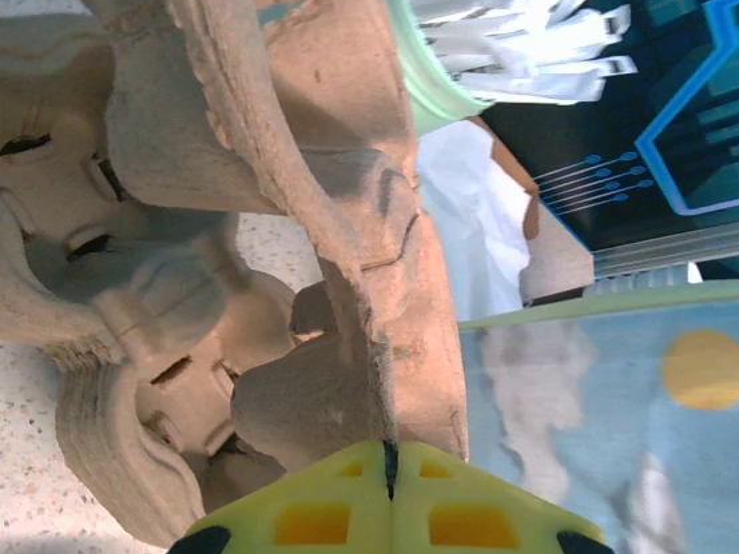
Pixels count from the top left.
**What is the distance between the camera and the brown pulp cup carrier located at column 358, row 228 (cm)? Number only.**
9.3

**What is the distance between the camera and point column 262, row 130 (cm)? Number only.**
7.4

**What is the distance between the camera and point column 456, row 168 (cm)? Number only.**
46.2

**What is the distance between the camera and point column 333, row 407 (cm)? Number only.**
11.3

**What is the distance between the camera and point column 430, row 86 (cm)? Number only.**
25.2

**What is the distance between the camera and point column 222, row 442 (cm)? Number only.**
24.8

